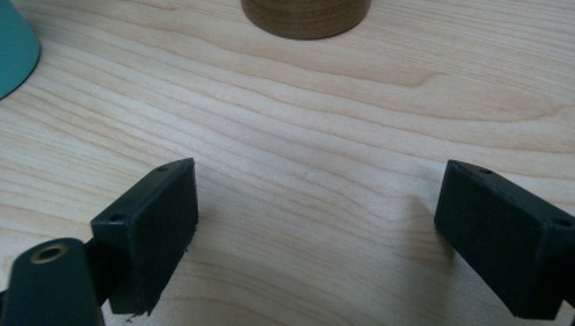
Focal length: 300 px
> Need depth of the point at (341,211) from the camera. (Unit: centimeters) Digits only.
10.4
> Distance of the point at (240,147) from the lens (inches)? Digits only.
4.6
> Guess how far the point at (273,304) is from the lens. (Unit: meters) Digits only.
0.090
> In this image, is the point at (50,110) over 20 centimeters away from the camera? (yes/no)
No
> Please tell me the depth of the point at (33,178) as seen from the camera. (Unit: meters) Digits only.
0.111
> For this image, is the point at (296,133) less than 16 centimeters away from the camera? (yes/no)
Yes
